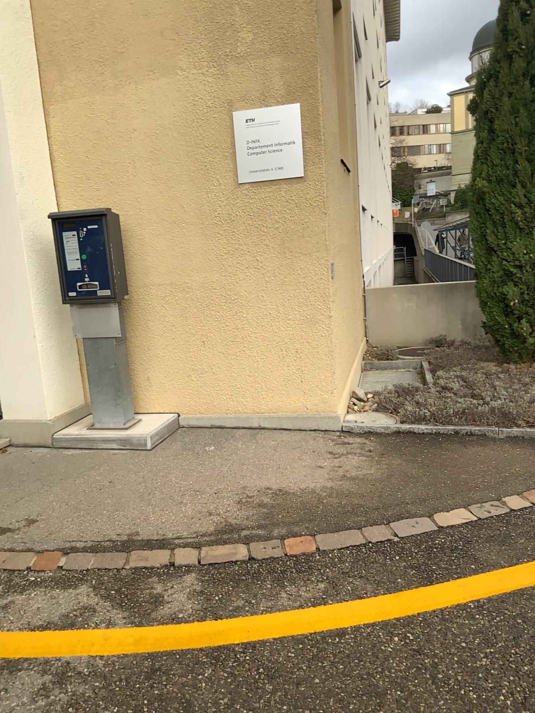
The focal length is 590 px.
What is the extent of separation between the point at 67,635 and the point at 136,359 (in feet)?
9.26

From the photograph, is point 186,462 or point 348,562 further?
point 186,462

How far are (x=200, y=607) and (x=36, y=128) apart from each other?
372 centimetres

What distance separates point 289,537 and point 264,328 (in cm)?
193

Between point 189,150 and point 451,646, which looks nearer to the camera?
point 451,646

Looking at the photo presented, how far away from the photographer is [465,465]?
3.87m

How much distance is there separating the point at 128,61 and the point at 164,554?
3580mm

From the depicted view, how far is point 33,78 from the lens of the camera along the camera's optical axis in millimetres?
4512

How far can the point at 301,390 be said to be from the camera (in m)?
4.68

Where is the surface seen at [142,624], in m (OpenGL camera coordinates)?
(-0.51, -1.13, -2.43)

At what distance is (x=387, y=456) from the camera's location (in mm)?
4098

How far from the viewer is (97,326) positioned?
15.0 ft

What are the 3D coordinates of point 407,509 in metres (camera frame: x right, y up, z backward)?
(0.80, -0.91, -3.35)

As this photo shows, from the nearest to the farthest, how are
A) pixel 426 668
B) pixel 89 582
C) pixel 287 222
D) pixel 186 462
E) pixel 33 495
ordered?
1. pixel 426 668
2. pixel 89 582
3. pixel 33 495
4. pixel 186 462
5. pixel 287 222

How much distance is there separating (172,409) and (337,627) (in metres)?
2.82

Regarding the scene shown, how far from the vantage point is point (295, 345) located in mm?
4605

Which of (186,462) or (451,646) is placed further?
(186,462)

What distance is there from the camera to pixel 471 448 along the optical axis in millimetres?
4156

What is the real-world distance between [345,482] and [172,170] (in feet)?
8.72

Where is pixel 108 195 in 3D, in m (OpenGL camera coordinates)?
(-1.25, 1.22, -4.70)

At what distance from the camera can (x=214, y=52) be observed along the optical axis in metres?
4.34

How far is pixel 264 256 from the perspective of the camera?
4.53 metres

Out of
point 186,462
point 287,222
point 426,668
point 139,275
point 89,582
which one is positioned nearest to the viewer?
point 426,668
